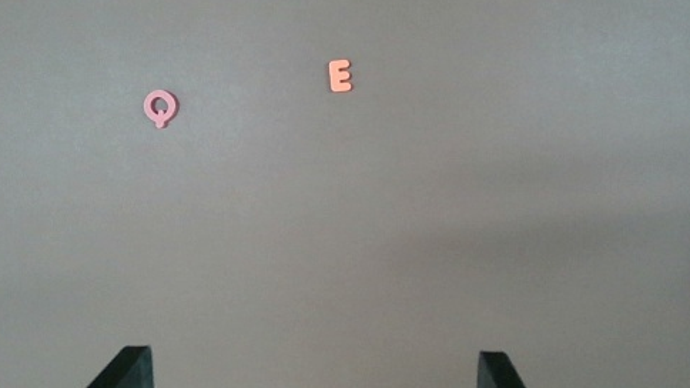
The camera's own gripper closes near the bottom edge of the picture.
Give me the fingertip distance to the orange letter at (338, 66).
17.4 in
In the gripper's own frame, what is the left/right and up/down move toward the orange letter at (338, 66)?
0.1 in left; 5.2 in up
